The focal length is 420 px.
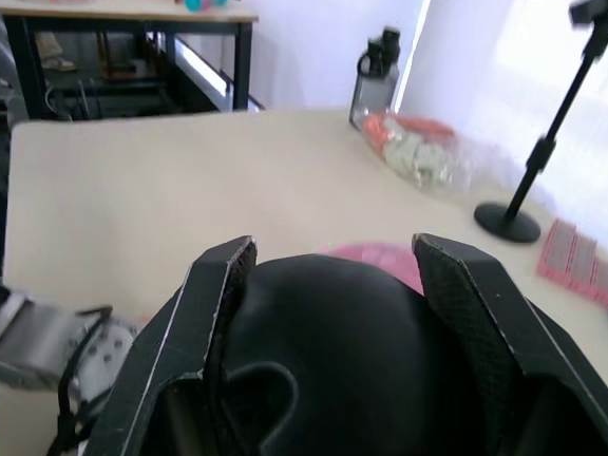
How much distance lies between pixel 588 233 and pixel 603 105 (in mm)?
216

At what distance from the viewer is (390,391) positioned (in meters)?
0.062

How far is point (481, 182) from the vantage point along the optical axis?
75.6cm

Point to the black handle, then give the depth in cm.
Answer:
[333,363], 6.4 cm

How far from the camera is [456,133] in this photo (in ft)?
2.756

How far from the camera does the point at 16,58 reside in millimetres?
1275

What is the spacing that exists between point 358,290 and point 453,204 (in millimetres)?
688

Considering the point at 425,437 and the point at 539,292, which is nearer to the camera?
the point at 425,437

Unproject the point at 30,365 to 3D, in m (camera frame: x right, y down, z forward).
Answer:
(-0.198, 0.099, 0.289)

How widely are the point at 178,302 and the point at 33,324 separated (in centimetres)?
30.3

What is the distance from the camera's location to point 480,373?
0.218 ft

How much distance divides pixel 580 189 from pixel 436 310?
0.787 m

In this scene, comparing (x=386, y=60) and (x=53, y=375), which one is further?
(x=386, y=60)

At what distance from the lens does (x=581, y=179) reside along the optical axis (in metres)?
0.717

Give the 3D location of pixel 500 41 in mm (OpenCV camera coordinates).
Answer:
(394, -374, 819)

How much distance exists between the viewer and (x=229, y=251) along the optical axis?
85mm

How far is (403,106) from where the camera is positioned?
1.071 metres
